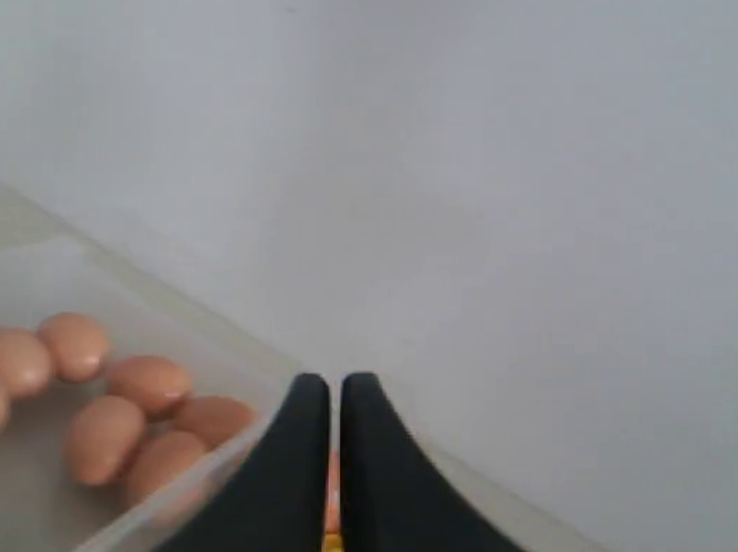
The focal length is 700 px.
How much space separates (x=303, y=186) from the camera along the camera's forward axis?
588 mm

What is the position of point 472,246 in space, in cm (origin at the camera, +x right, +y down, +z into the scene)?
(7.8, -2.2, 52.8)

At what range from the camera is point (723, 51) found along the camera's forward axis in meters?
0.44

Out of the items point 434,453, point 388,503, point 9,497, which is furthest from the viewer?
point 434,453

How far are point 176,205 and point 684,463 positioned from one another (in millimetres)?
470

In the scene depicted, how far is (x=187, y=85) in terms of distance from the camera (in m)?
0.63

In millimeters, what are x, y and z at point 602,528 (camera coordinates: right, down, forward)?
(166, 179, 518)

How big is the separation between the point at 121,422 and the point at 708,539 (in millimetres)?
388

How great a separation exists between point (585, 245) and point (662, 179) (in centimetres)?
6.5

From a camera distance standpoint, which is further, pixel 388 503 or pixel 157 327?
pixel 157 327

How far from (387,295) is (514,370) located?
0.376 ft

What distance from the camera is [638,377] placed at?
490 millimetres

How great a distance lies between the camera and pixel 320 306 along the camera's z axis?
23.51 inches

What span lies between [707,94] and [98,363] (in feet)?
1.40

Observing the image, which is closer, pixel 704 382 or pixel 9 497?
pixel 9 497

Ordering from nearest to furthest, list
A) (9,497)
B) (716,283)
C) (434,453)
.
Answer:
(9,497), (716,283), (434,453)

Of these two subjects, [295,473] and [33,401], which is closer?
[295,473]

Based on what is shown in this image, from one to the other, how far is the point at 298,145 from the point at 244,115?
0.204 feet

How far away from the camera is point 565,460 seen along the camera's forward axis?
1.714ft

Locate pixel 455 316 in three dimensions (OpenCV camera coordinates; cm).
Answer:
(6.6, 3.1, 54.3)

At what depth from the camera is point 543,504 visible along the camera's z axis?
53.5cm

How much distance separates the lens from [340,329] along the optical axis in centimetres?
59.2

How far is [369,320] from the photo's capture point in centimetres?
57.8
